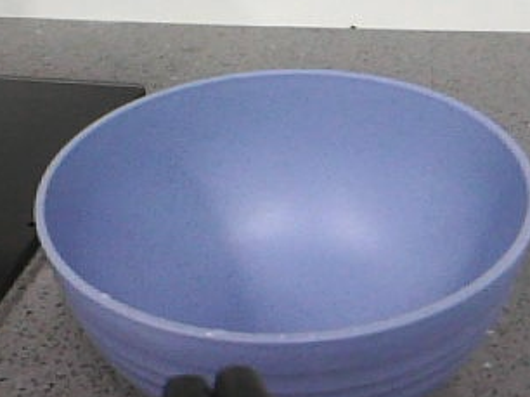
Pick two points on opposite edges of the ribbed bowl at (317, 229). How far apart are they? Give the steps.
Actual size ≈ 13.9 cm
Edges: (46, 176), (504, 300)
Size in pixels = sqrt((504 - 46)^2 + (300 - 176)^2) = 474 px
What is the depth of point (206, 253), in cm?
32.0
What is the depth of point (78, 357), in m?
0.303
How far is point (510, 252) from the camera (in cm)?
21.4
